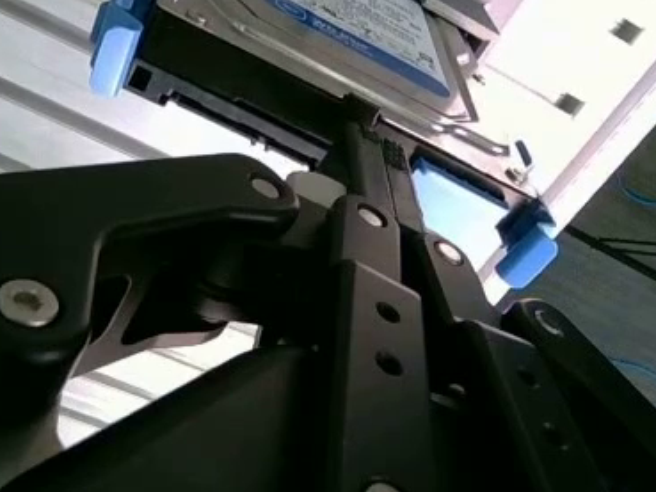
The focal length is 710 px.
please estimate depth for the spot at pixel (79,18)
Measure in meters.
0.301 m
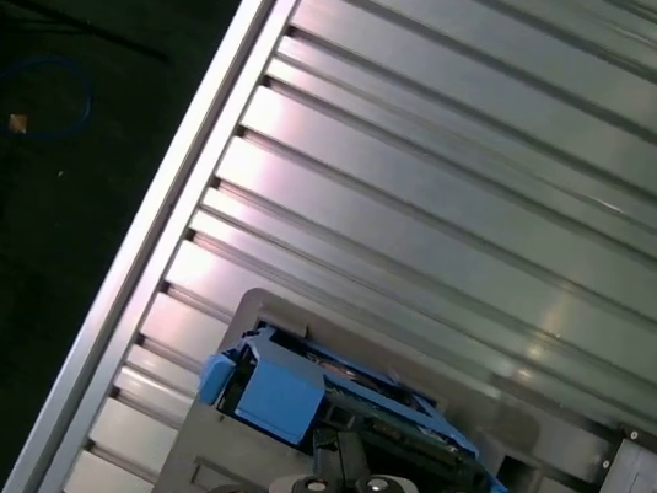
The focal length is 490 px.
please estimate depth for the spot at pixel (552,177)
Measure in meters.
0.341 m
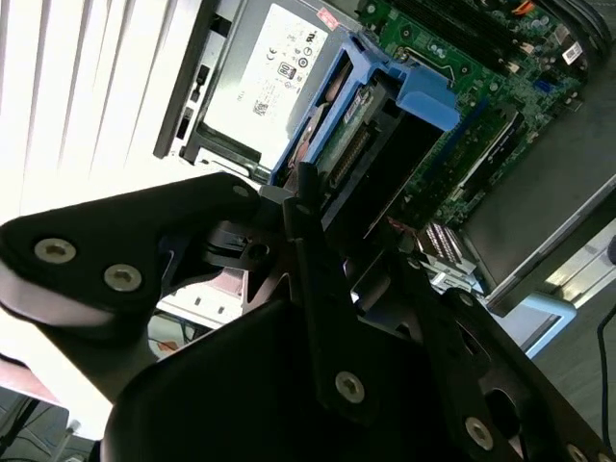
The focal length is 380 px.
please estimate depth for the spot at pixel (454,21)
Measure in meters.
0.372 m
